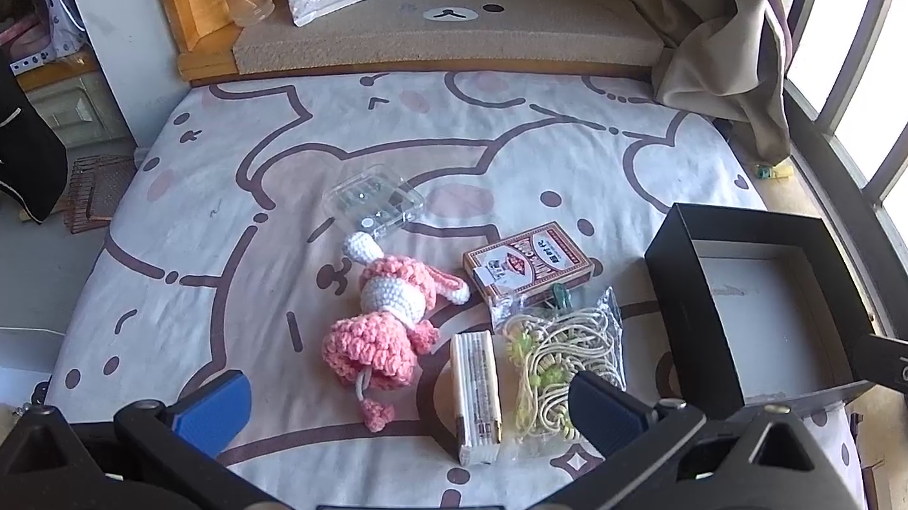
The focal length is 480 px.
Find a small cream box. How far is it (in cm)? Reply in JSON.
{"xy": [475, 396], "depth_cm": 27.4}
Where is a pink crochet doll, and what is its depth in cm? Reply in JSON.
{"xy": [388, 318], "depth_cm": 31.4}
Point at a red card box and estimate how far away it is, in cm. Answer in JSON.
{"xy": [530, 264], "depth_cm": 36.7}
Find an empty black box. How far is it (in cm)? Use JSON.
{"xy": [753, 302], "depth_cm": 36.2}
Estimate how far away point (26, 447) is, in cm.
6.5
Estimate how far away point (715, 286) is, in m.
0.374
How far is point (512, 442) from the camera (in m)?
0.305
